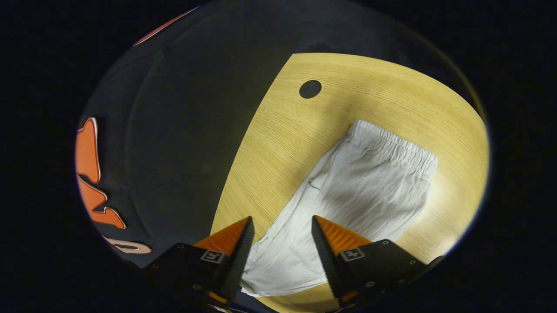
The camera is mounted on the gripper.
Prompt: Which is the more faraway one, the surface at (x=375, y=95) or the wooden table at pixel (x=287, y=130)?
Response: the wooden table at pixel (x=287, y=130)

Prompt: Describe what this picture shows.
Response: A fisheye view from a gripper shows a pale garment with an elastic waistband lying on a light wooden table, with a dark area to the left.

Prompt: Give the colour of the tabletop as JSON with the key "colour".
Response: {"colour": "light brown"}

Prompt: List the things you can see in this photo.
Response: A wooden table with a round dark hole, a pale pair of shorts or trousers, two gripper fingers with orange parts, and some orange shapes on a dark surface.

Prompt: From the camera's point of view, is the surface at (x=281, y=159) more than 20 cm away? Yes or no?
Response: yes

